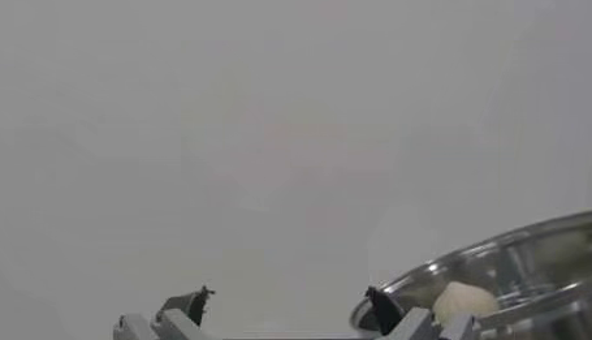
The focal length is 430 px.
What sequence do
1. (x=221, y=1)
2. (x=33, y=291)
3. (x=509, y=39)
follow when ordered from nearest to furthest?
(x=33, y=291) → (x=221, y=1) → (x=509, y=39)

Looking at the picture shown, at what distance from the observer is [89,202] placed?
625 mm

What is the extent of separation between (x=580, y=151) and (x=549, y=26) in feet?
0.846

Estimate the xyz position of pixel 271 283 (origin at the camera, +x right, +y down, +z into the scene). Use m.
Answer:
(-0.040, 0.182, 0.677)

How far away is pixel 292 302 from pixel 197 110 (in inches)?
13.60

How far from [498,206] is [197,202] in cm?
54.6

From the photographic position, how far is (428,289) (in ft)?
1.770

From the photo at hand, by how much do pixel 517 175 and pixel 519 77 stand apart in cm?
19.4

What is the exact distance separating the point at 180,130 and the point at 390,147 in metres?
0.363

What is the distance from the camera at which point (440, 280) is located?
0.546 metres

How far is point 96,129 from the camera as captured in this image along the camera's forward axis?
25.22 inches

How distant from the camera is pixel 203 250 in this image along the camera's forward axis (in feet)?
2.159

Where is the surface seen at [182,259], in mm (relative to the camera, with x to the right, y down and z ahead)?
(-177, 140, 649)

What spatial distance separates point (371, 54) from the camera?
0.785 metres

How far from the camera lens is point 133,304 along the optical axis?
62.1 cm

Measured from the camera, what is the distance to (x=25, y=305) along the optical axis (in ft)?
1.918

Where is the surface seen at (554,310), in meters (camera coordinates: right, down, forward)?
(0.172, 0.094, 0.290)

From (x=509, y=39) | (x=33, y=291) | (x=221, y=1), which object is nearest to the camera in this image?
(x=33, y=291)

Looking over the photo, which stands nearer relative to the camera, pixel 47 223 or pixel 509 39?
pixel 47 223

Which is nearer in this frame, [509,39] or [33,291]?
[33,291]

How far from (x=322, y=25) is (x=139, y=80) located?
32.4 centimetres

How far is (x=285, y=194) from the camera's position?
2.310ft

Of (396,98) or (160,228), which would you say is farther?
(396,98)
